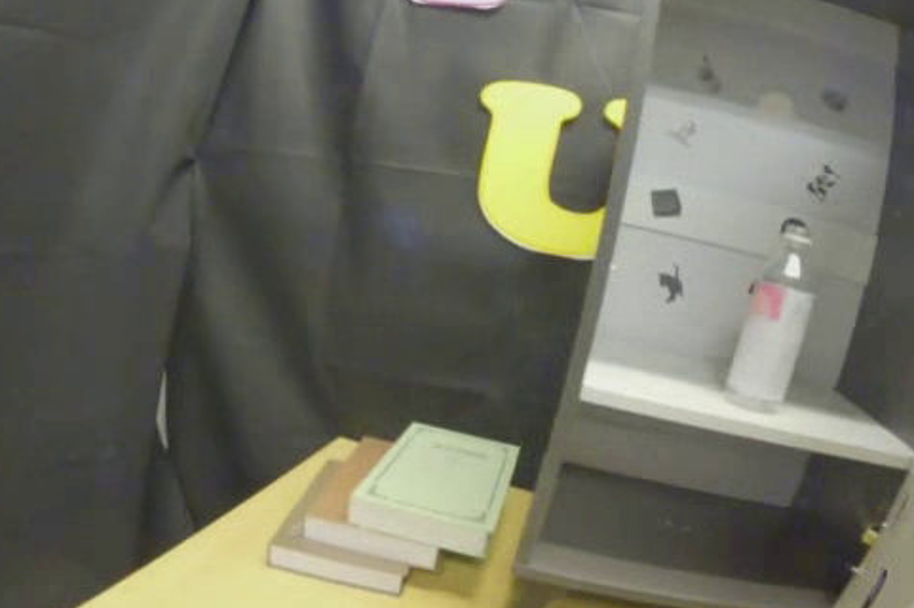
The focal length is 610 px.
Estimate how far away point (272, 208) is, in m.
1.020
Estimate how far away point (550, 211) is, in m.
0.938
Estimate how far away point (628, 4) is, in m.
0.888
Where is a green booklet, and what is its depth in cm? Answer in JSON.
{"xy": [430, 491], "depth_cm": 72.3}
